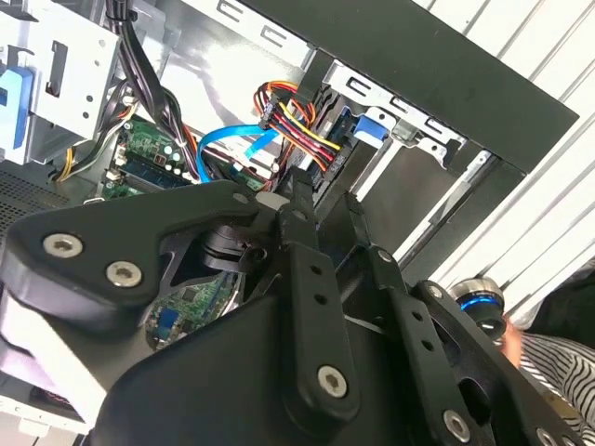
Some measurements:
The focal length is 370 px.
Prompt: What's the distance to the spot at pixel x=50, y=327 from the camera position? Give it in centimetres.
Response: Approx. 6 centimeters

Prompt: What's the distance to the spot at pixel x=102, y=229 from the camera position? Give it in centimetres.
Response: Approx. 7 centimeters

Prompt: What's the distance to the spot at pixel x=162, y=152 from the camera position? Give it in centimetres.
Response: Approx. 36 centimeters

